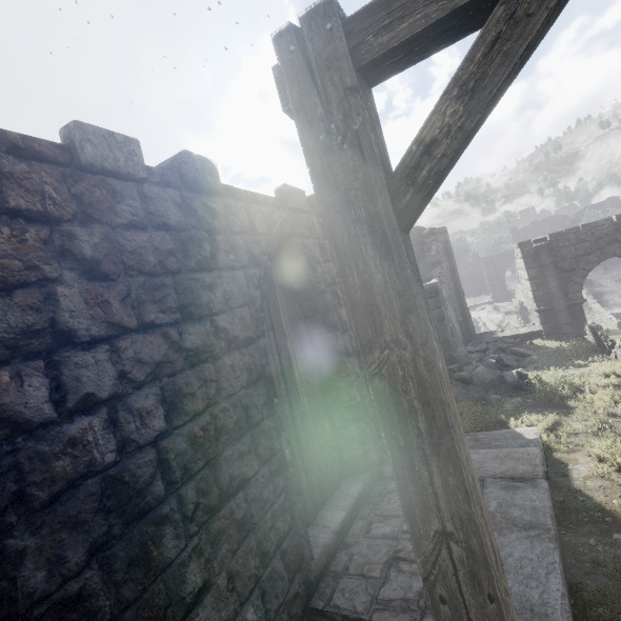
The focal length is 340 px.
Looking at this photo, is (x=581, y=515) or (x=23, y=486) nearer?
(x=23, y=486)

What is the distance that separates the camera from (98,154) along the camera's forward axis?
2.42 metres

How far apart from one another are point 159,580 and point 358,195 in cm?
278

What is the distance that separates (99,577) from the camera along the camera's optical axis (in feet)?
6.53

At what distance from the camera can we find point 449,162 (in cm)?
123

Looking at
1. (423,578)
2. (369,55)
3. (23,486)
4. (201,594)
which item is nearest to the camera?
(369,55)

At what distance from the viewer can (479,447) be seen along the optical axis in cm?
615

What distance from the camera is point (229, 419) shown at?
321cm

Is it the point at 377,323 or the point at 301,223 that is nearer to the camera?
the point at 377,323

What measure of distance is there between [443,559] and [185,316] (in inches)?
97.5

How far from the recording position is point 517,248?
19011 mm

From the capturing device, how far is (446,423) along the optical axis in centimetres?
129

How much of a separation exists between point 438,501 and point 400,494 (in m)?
0.15

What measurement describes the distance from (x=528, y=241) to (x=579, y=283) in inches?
127

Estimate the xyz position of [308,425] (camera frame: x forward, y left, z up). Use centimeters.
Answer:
(494, 3, -167)

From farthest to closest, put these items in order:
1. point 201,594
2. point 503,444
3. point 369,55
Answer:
point 503,444
point 201,594
point 369,55

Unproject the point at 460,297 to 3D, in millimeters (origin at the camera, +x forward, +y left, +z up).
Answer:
(21240, -9322, 838)

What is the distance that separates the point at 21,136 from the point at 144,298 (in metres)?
1.27

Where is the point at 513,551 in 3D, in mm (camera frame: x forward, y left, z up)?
(3658, -2130, -2532)

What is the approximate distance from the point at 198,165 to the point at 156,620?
3636 mm

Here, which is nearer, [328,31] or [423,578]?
[328,31]

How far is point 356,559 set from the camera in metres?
4.17

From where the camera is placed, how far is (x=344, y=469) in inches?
218
